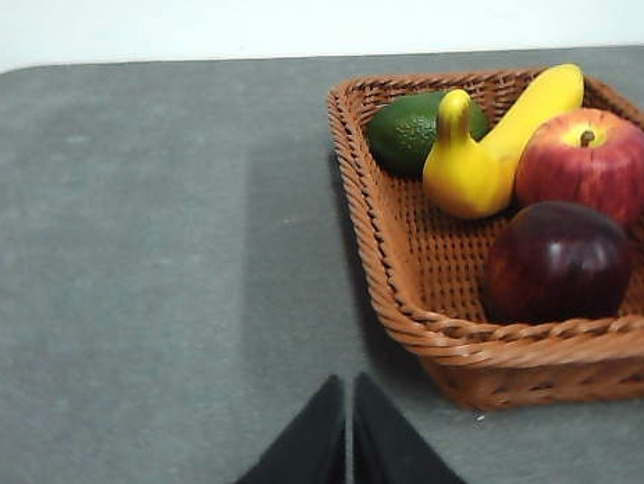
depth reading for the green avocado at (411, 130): 40.9 cm
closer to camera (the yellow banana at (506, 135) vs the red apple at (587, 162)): The red apple
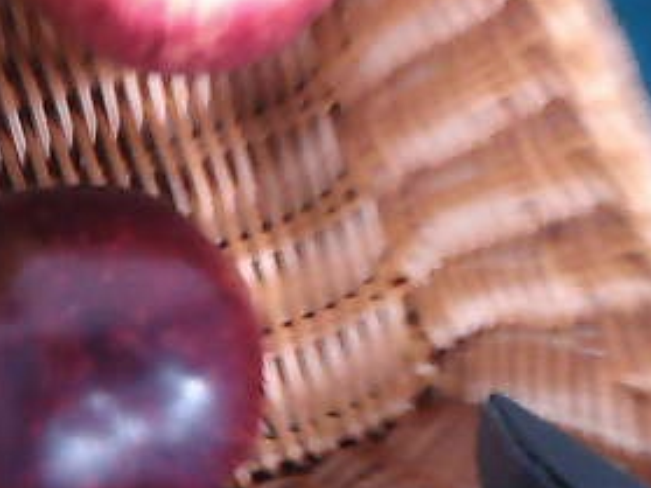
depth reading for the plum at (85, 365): 16.0 cm
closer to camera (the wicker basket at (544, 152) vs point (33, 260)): Point (33, 260)
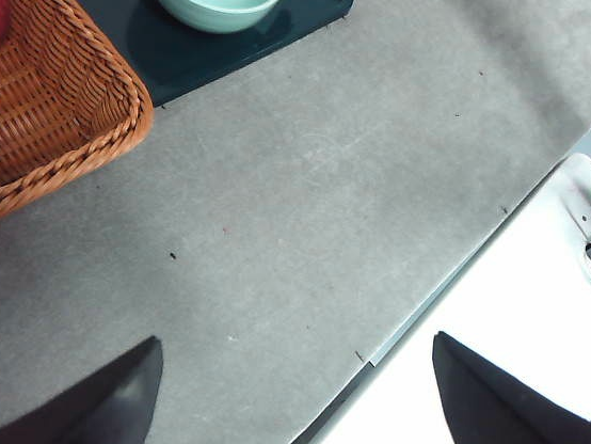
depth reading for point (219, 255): 36.0 cm
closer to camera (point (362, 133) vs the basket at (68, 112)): The basket at (68, 112)
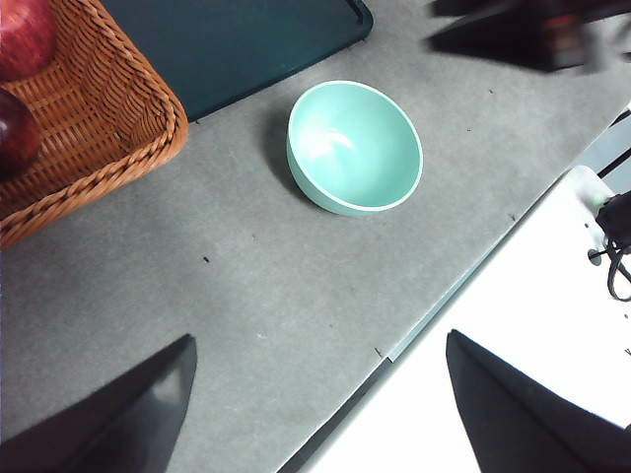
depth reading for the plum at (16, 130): 27.2 cm
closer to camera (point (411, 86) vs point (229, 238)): Point (229, 238)
